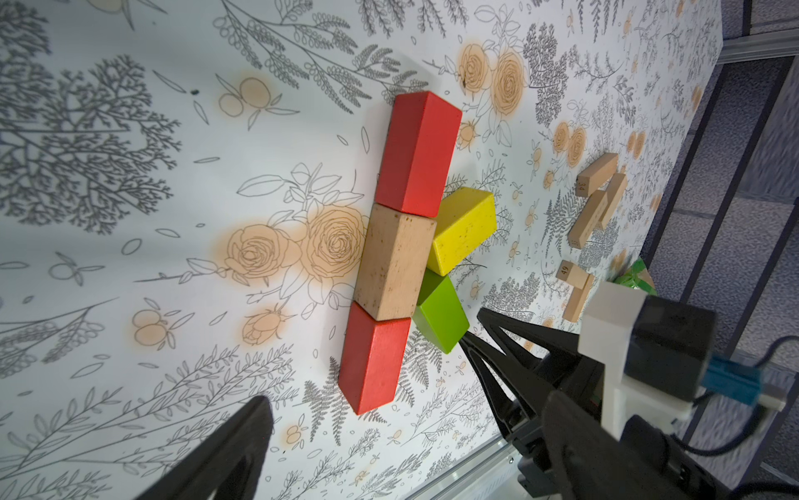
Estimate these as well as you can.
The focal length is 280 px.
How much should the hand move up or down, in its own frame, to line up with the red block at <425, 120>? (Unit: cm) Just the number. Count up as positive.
7.8
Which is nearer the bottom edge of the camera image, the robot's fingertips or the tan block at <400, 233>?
The robot's fingertips.
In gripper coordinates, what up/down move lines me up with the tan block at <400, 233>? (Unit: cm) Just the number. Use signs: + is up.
2.6
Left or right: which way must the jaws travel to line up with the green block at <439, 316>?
right
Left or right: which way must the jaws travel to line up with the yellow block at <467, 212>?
right
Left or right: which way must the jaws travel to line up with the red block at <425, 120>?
right
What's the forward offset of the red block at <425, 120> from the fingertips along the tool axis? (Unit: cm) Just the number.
9.2
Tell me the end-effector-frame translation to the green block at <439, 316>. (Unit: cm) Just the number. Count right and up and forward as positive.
(2.5, -3.9, 9.1)
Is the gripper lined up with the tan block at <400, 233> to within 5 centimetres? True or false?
True.
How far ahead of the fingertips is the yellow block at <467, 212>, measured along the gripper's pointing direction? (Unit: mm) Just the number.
111
